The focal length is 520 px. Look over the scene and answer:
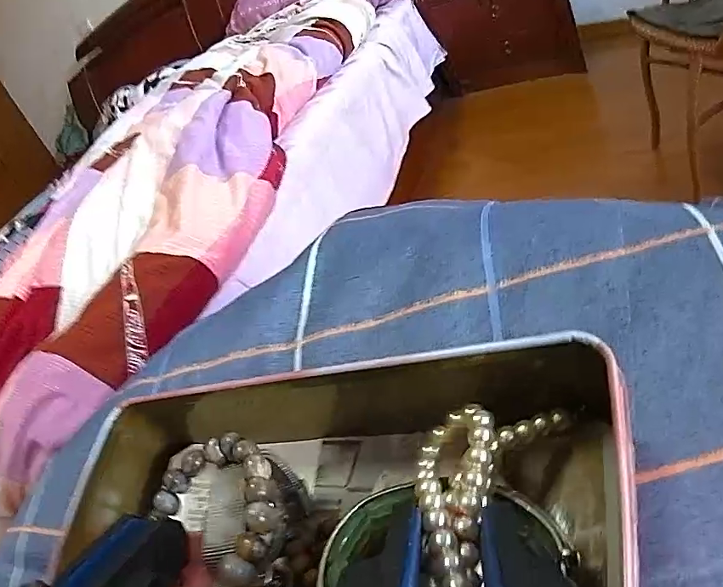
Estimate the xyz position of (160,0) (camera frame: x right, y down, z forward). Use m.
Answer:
(-0.984, -1.402, 2.056)

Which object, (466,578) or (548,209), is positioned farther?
(548,209)

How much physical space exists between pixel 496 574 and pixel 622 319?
115 millimetres

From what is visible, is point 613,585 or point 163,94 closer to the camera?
point 613,585

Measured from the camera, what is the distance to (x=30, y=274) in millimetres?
772

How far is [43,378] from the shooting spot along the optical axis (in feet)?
1.642

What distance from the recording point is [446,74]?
1844 millimetres

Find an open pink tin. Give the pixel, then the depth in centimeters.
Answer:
(623, 445), 9.6 centimeters

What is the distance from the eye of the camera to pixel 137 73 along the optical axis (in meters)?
2.274

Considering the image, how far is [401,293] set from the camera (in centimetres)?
22.4

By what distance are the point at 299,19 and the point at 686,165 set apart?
1122 mm

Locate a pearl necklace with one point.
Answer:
[453,470]

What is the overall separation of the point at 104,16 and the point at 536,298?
3.002 m

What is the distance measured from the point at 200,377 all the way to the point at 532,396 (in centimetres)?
17.0

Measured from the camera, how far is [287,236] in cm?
85.5

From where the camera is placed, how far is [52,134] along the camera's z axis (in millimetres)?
2893

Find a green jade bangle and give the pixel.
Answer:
(355, 521)

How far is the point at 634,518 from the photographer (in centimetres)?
8.5

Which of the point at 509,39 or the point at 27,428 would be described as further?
the point at 509,39

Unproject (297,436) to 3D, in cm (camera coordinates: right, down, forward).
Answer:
(-2.6, 5.5, 19.6)
